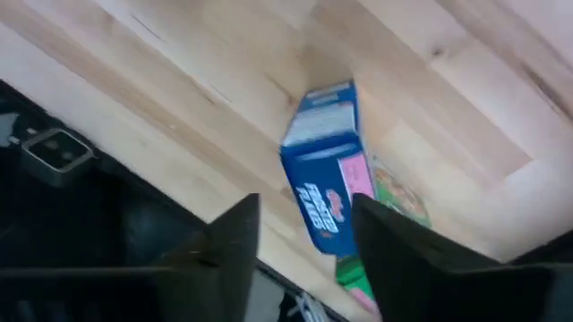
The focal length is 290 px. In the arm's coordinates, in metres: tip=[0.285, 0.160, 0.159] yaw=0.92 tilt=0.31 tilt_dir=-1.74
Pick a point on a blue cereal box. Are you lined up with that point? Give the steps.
Blue cereal box: pixel (323, 152)
Where the gripper would land: (327, 163)
Offset right in the picture ~ -0.002 m
Offset up in the picture ~ 0.005 m
Picture right, in the arm's axes = (cos(yaw), sin(yaw)) = (cos(0.92), sin(0.92)) = (0.606, 0.796)
Picture up, in the arm's axes = (-sin(yaw), cos(yaw)) = (-0.796, 0.606)
Move = offset right * picture right + offset up * picture up = -0.002 * (0.606, 0.796) + 0.005 * (-0.796, 0.606) = (-0.005, 0.001) m
Target = tip + move = (0.285, 0.160) + (-0.005, 0.001) = (0.280, 0.161) m
Length of the move = sqrt((-0.005)**2 + 0.001**2) = 0.005 m
Lined up (within 0.02 m)? 0.005 < 0.02, so yes
